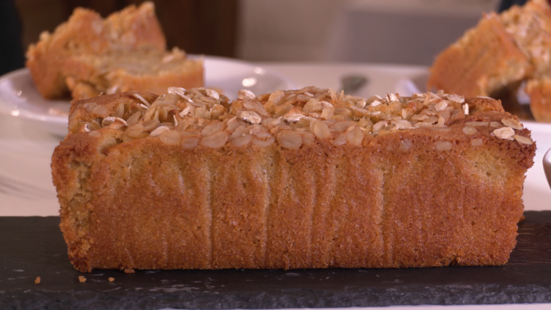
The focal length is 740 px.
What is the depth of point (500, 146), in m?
0.336
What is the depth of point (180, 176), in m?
0.335
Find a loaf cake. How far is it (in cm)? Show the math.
Pixel: (290, 179)
Edges: (55, 179), (521, 179)
Span in pixels = 521 − 55 = 466 px
Real span ≈ 21.5 cm
Distance from the camera = focal length × real span / span in pixels = 740 × 21.5 / 466 = 34.1 cm
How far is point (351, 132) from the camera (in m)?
0.335
